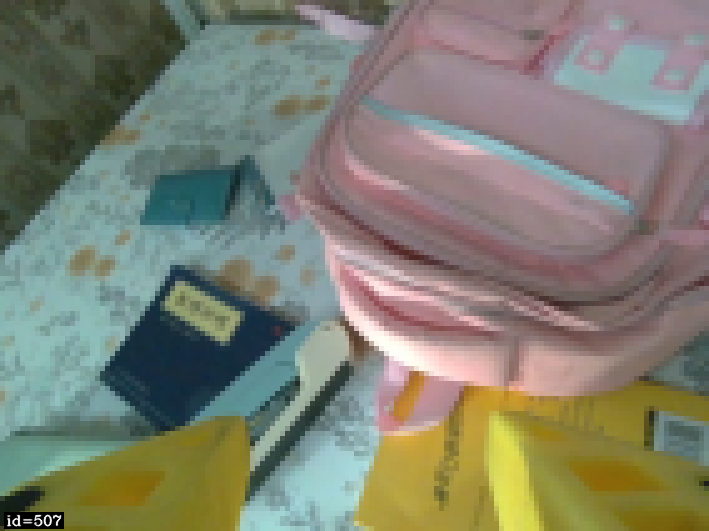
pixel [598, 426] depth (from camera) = 28.2 cm
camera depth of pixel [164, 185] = 52.3 cm
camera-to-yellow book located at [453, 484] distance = 28.9 cm
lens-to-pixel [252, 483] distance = 32.4 cm
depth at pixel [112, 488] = 7.2 cm
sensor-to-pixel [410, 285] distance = 28.6 cm
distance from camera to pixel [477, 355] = 27.3 cm
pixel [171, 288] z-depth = 45.3 cm
